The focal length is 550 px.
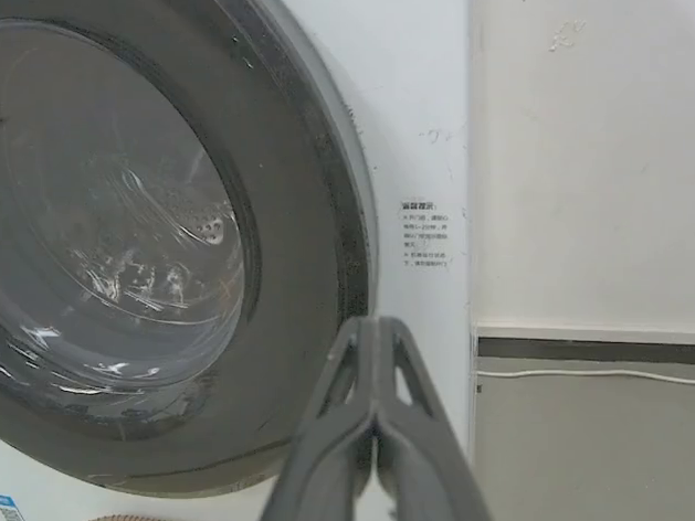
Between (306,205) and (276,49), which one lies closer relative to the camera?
(276,49)

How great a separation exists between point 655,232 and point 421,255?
2.152 ft

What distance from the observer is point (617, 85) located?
787 millimetres

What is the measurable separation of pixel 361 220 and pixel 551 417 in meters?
0.689

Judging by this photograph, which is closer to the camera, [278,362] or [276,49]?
[276,49]

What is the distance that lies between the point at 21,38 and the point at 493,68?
63.0 centimetres

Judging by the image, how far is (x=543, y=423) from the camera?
2.779ft

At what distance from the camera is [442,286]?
377 mm

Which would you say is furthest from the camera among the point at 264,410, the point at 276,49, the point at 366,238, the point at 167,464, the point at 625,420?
the point at 625,420

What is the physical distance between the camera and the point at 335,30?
330 mm

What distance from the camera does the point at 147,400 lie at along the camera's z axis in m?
0.472

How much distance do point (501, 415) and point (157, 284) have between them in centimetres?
62.5

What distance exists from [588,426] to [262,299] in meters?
0.673

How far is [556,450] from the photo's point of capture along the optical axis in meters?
0.791

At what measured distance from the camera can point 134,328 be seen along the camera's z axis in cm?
51.3

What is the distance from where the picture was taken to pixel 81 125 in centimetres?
43.0

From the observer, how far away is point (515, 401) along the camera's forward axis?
904 millimetres

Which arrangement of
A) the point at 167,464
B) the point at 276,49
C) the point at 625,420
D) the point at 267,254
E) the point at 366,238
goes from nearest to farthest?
the point at 276,49 → the point at 366,238 → the point at 267,254 → the point at 167,464 → the point at 625,420

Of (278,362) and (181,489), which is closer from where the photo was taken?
(278,362)

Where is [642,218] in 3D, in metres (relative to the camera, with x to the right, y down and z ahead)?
(0.467, -0.068, 0.851)

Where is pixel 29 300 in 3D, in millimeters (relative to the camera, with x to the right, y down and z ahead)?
(-308, 39, 523)

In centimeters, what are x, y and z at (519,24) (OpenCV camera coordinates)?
(24.5, -33.7, 79.0)

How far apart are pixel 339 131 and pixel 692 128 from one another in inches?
27.69
